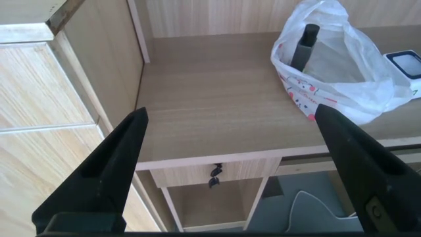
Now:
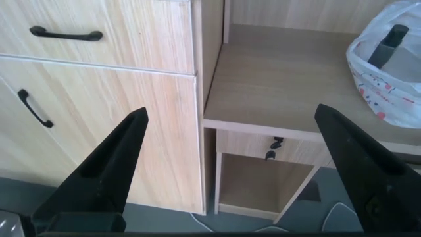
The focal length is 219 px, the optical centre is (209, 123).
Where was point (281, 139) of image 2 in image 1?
[220, 165]
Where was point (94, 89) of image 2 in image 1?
out of view
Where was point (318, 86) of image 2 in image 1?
[249, 96]
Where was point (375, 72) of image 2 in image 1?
[298, 76]
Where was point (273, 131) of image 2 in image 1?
[209, 159]
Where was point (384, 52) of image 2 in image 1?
[303, 53]
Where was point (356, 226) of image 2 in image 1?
[318, 210]
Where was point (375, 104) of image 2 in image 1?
[305, 106]
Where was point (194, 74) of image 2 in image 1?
[95, 122]
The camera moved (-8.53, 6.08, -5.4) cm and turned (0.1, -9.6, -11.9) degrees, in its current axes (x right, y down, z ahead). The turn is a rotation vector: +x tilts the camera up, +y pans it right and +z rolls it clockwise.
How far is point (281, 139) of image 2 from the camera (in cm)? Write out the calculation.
In image 1: (220, 165)
Lens distortion: small
Without the rotation = (220, 165) rotated by (-0.1, 9.6, 11.9) degrees = (248, 171)
Disparity in x = 248 - 281 = -33 px
Pixels from centre = 248 - 209 = 39 px
Depth = (focal length · move right - pixels from centre · move ahead) / disparity = (219 · (-8.53) - 39 · (-5.4)) / (-33) = (-1868.07 - (-210.6)) / (-33) = -1657.47 / (-33) = 50.2 cm
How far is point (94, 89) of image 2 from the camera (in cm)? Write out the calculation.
In image 1: out of view, so can't triangulate
Depth ≈ 51.1 cm
